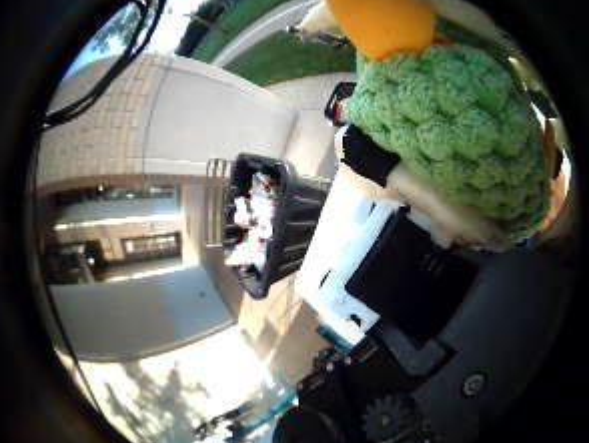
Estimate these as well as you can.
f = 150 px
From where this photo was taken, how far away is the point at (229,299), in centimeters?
285.9 cm
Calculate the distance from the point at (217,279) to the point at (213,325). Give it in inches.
41.1 in
